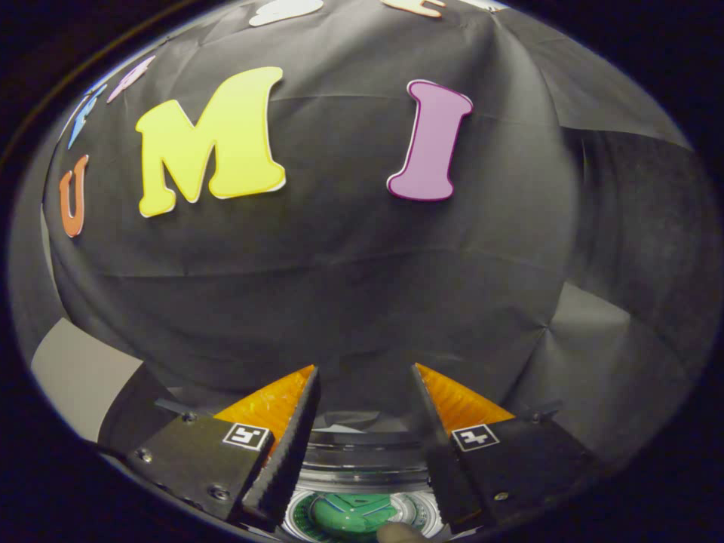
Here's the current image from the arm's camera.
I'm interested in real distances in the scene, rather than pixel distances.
I'd like to know the distance between pixel 277,118 and pixel 487,114.
About 16.5 in.

Looking at this photo, is pixel 560,322 or pixel 234,374 farther from where the picture was taken?
Pixel 234,374 sits farther back.

distance from camera to pixel 487,114?
It's about 13.7 in away.

